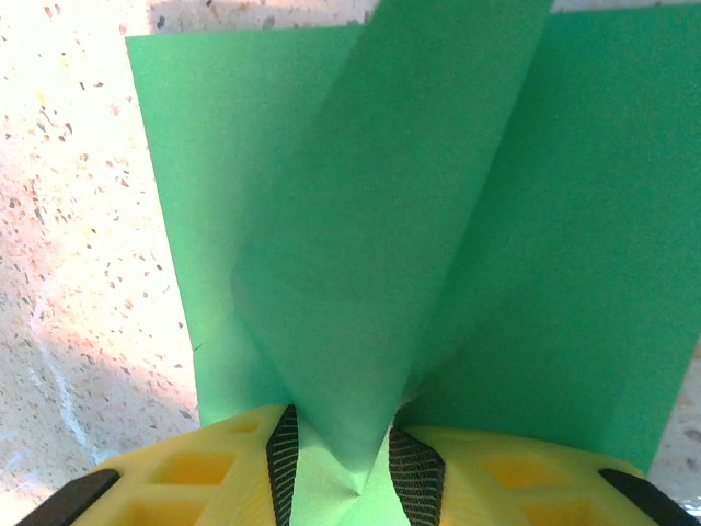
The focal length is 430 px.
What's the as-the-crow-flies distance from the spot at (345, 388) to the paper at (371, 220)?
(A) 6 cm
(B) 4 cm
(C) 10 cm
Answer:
(B) 4 cm
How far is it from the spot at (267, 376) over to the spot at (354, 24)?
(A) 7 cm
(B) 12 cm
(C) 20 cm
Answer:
(A) 7 cm
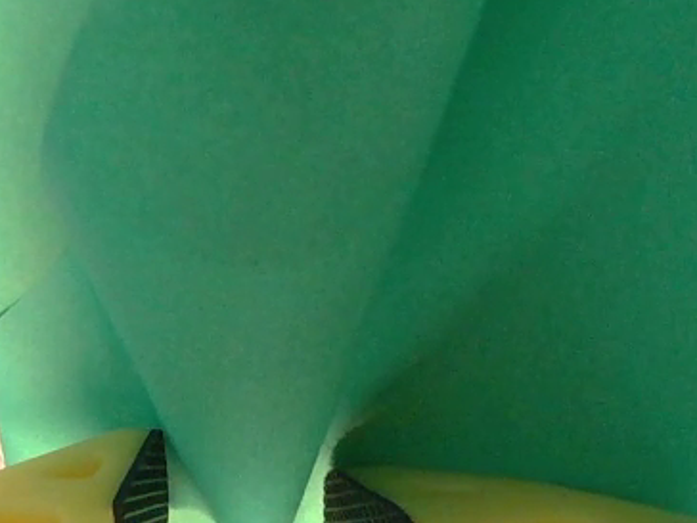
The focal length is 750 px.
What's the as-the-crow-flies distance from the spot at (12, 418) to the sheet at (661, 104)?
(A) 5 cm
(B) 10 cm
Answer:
(B) 10 cm
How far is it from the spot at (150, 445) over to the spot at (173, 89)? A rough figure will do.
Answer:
4 cm
